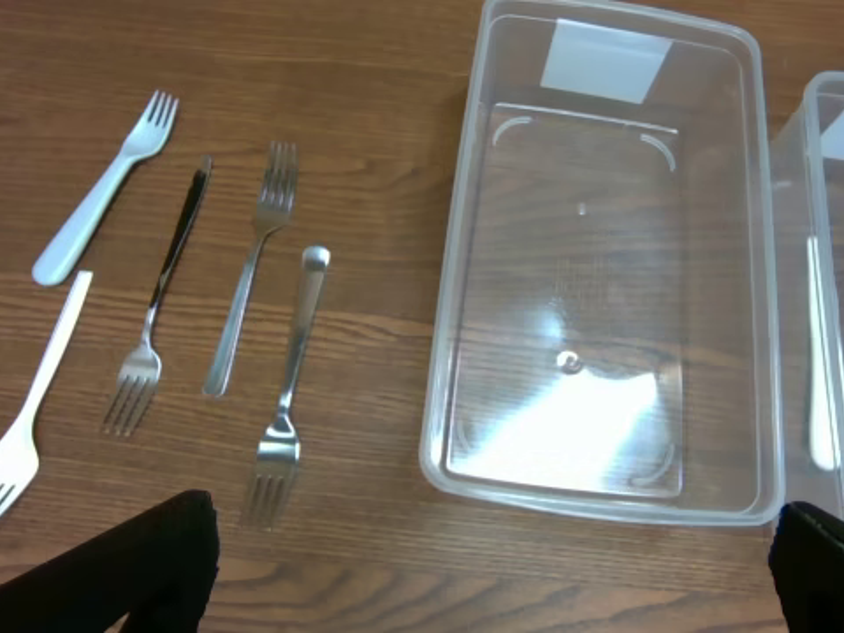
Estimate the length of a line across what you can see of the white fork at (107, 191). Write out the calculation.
Real span ≈ 16.2 cm
Edge pixels: (43, 284), (173, 98)
Apparent span = √((173 - 43)² + (284 - 98)²) = 227 px
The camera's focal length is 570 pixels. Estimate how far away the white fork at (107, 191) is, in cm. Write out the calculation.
Depth = focal length · real span / apparent span = 570 · 16.2 / 227 = 40.7 cm
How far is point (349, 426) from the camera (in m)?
0.367
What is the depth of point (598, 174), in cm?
44.6
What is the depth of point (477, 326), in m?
0.398
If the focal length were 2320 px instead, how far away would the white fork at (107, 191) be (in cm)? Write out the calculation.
Depth = focal length · real span / apparent span = 2320 · 16.2 / 227 = 165.6 cm
